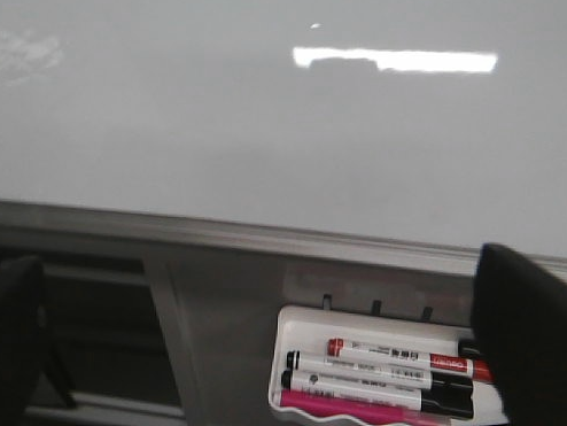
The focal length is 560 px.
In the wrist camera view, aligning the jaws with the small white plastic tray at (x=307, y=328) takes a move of 3.9 cm to the right and 23.9 cm down.
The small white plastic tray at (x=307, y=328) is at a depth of 46.4 cm.
